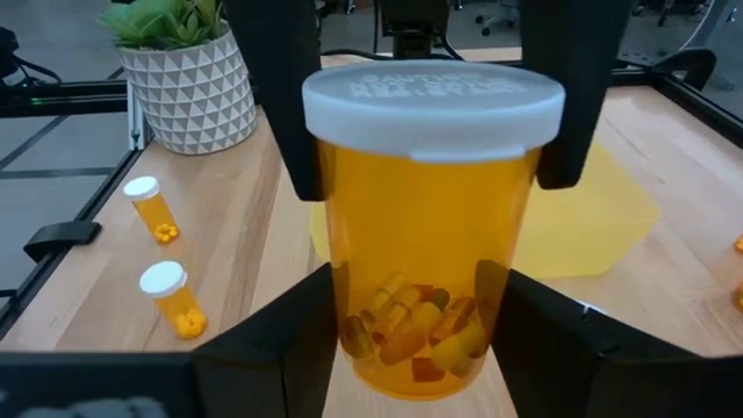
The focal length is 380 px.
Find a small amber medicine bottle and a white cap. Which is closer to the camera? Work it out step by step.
Small amber medicine bottle: pixel (164, 286), depth ≈ 23.8 cm
White cap: pixel (430, 110), depth ≈ 5.7 cm
Compare the depths: 5.7 < 23.8
Closer: white cap
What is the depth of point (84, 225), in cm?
35.9
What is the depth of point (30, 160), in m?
2.023
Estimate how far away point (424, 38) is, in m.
0.520
